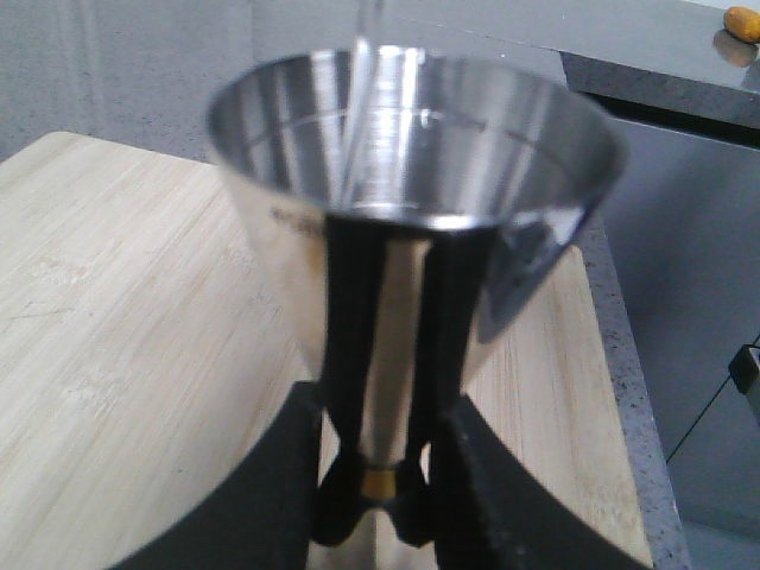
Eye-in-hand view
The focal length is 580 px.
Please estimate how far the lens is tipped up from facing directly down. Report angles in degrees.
53 degrees
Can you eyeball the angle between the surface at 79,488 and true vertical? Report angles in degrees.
89 degrees
